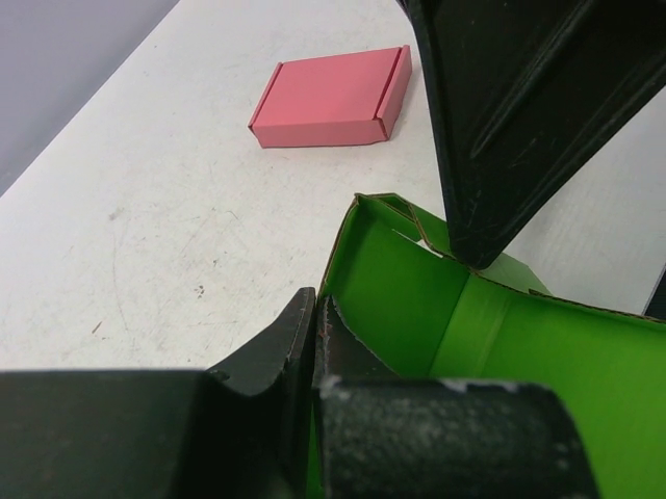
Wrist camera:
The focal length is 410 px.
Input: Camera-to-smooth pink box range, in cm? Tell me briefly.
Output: 33.3cm or so.
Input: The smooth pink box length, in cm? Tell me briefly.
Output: Looks like 13.5cm.
